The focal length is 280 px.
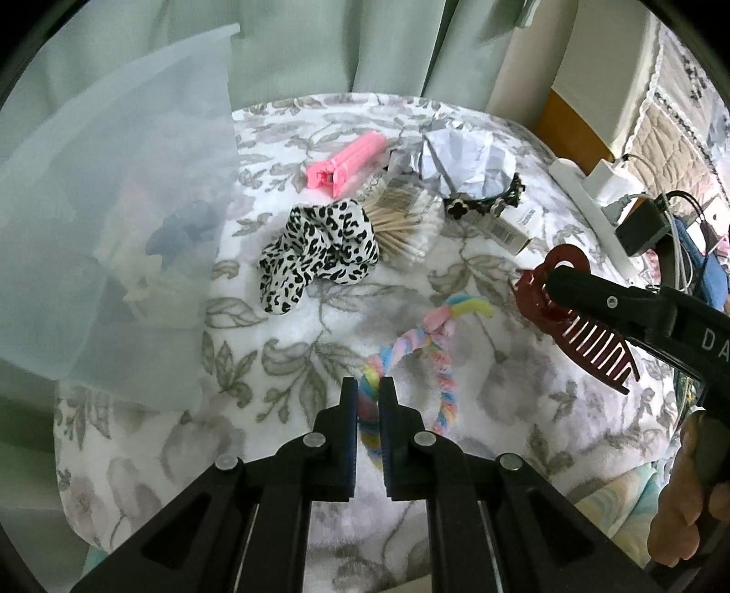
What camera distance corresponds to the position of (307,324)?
17.7 centimetres

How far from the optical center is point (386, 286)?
0.193 meters

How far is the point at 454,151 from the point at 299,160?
6.53 inches

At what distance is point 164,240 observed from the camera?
4.51 inches

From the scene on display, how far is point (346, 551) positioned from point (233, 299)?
17.9cm

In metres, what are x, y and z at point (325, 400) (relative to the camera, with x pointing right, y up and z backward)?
(-0.022, -0.051, -0.156)

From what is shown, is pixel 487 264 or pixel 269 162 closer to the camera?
pixel 487 264

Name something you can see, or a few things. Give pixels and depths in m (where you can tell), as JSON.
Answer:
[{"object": "pastel rainbow braided hair tie", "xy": [413, 344]}, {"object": "blanket", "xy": [319, 319], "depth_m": 0.179}, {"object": "pink clip", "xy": [346, 159], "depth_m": 0.230}, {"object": "translucent plastic container", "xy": [105, 200]}, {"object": "leopard-print scrunchie", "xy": [319, 251], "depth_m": 0.151}]

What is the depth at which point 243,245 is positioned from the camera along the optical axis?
20.6 cm

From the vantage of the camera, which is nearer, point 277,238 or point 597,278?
point 597,278

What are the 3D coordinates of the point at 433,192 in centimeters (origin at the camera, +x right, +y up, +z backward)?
(5.2, 8.9, -18.8)

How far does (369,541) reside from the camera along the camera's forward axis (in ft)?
0.385

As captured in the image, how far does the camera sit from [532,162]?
0.306 metres

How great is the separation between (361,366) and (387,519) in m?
0.094

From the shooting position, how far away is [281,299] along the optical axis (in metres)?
0.144

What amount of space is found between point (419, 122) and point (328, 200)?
0.731 ft

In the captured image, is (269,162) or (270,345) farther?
(269,162)

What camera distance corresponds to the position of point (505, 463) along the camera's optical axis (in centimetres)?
6.2
